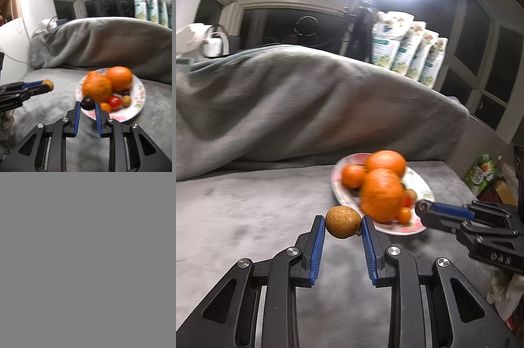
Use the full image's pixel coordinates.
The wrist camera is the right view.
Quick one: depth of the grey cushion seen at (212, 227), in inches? 5.9
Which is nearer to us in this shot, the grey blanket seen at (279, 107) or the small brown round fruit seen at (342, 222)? small brown round fruit
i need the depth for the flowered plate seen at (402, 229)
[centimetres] 20.6
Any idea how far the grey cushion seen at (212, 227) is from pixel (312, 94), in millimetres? 229
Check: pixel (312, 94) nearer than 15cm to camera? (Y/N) N
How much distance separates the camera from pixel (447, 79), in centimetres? 114.3
